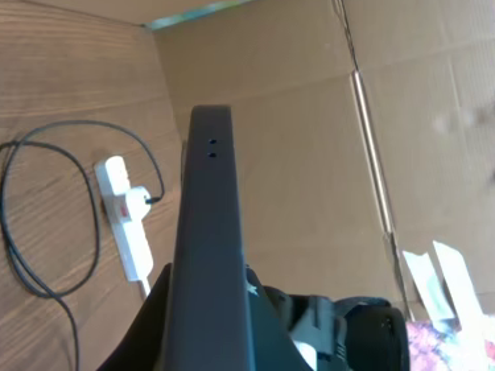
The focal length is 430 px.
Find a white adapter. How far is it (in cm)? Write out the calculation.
Location: (126, 203)
Endpoints: (113, 156), (149, 272)
Size in the image = √((149 − 113)² + (272 − 156)²) = 121 px
Real size ≈ 20.7 cm
Distance from the camera = focal length × real size ÷ size in the image = 430 × 20.7 ÷ 121 = 73.6 cm
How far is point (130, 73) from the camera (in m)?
0.885
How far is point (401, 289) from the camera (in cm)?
99.8
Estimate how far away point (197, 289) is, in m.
0.071
